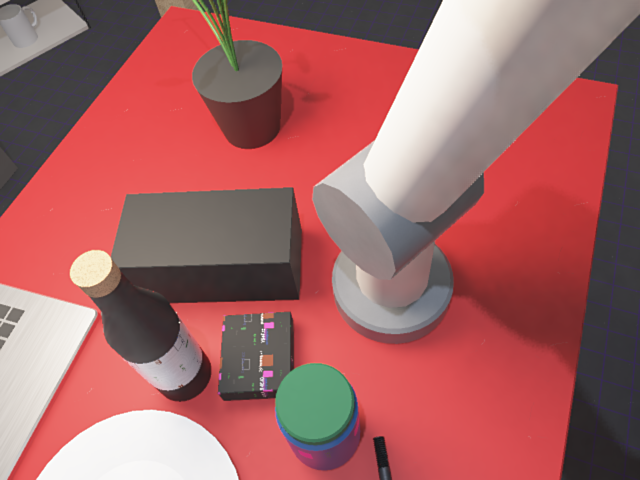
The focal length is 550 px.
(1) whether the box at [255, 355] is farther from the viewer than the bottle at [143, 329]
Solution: Yes
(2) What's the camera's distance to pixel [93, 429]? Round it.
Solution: Approximately 0.55 meters.
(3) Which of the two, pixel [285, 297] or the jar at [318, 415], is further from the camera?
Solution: Pixel [285, 297] is further.
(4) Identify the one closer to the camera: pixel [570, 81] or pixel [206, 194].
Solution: Pixel [570, 81] is closer to the camera.
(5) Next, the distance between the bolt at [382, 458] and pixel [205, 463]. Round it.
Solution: Roughly 0.17 meters in a straight line.
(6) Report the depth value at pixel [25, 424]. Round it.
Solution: It's about 0.56 meters away.
